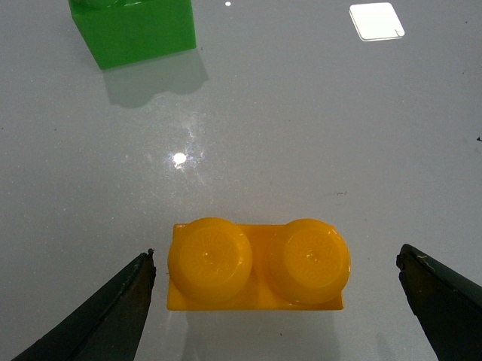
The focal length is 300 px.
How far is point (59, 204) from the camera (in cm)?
15.9
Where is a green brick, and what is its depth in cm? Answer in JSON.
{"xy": [134, 31], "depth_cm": 17.0}
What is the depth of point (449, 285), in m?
0.078
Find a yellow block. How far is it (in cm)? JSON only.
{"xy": [258, 265], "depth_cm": 10.2}
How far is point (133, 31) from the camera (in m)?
0.170
